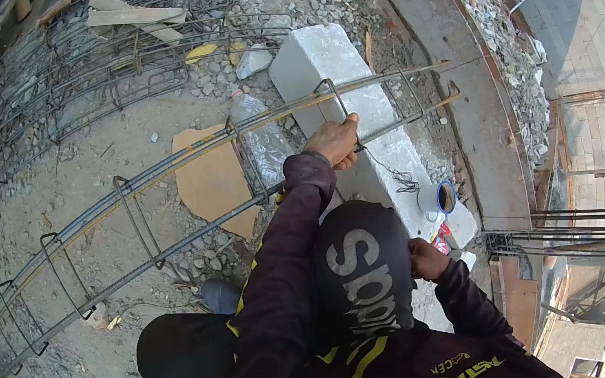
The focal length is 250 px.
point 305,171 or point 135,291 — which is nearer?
point 305,171

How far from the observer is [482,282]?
917 millimetres

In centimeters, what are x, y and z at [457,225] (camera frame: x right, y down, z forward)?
(59.2, 14.0, 82.3)

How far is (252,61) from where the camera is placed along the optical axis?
0.585 meters

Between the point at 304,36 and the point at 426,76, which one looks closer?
the point at 304,36

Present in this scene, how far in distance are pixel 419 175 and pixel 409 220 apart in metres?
0.120

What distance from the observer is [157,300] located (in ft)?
1.633

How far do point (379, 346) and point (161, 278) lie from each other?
19.94 inches

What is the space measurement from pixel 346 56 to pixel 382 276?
49.4cm

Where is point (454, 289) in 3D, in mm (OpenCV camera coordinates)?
(259, 174, 349)

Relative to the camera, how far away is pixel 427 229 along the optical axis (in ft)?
1.850

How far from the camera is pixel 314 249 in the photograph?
0.977 ft

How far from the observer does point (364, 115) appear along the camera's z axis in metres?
0.523

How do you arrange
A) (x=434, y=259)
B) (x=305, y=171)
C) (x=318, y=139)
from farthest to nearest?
(x=434, y=259) → (x=318, y=139) → (x=305, y=171)

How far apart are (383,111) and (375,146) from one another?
0.098m

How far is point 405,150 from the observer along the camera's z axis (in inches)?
21.91

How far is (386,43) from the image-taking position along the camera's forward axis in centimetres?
80.5

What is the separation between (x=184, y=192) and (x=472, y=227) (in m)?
1.031

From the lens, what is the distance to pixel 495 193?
32.19 inches

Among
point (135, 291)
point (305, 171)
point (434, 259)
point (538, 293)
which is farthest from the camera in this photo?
point (538, 293)

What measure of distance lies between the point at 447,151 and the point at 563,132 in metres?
4.206

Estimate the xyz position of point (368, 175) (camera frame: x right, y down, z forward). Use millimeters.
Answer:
(147, -32, 548)

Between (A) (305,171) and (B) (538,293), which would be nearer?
(A) (305,171)
